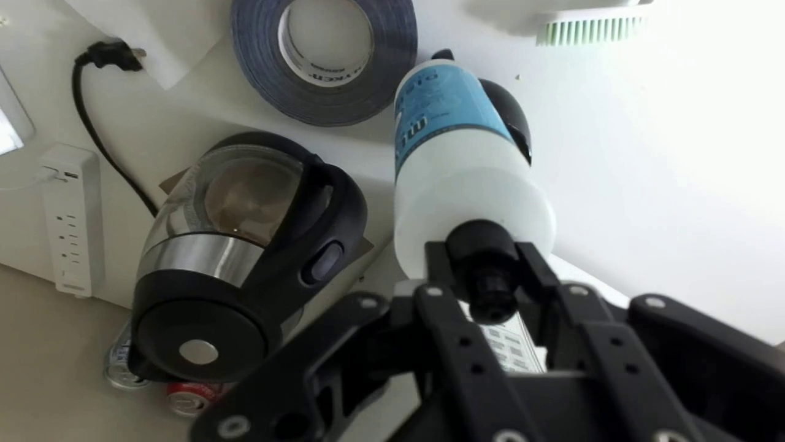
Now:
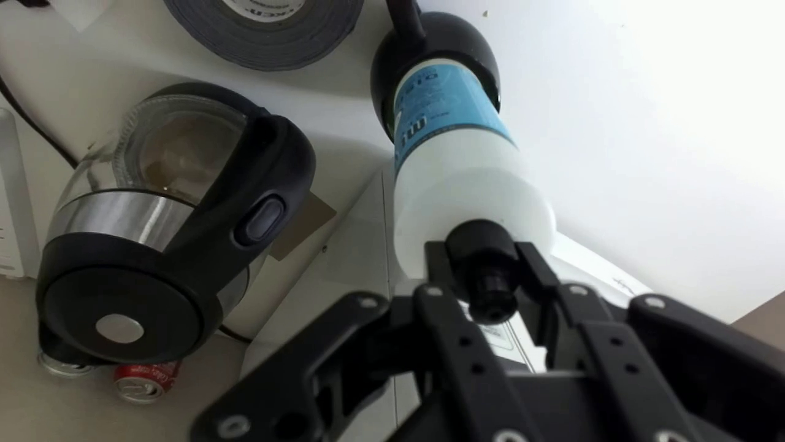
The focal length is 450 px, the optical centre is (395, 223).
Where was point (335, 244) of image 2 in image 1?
[373, 277]
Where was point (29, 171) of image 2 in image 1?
[105, 204]
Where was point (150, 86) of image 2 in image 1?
[218, 136]
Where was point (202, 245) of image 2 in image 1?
[272, 282]
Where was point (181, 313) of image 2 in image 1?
[250, 340]
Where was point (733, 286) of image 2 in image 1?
[753, 327]
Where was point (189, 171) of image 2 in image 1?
[256, 213]
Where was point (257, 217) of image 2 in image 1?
[321, 259]
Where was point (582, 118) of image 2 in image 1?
[604, 168]
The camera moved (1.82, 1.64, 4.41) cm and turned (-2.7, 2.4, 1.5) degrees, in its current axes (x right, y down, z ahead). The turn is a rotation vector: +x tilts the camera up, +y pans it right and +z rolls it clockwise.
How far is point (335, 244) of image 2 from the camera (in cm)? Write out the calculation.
Same point in image 1: (373, 277)
Lens distortion: small
Without the rotation = (373, 277) rotated by (2.7, -2.4, -1.5) degrees = (355, 257)
Shift in x = 355 - 335 = 20 px
Pixels from centre = 355 - 395 = -40 px
Depth = (focal length × move right - pixels from centre × move ahead) / shift = (450 × 1.82 - (-40) × 4.41) / 20 = (819 - (-176.4)) / 20 = 995.4 / 20 = 49.8 cm
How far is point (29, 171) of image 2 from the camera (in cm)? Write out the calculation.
Same point in image 1: (105, 204)
Lens distortion: small
Without the rotation = (105, 204) rotated by (2.7, -2.4, -1.5) degrees = (76, 190)
Shift in x = 76 - 29 = 47 px
Pixels from centre = 76 - 395 = -319 px
Depth = (focal length × move right - pixels from centre × move ahead) / shift = (450 × 1.82 - (-319) × 4.41) / 47 = (819 - (-1406.79)) / 47 = 2225.79 / 47 = 47.4 cm
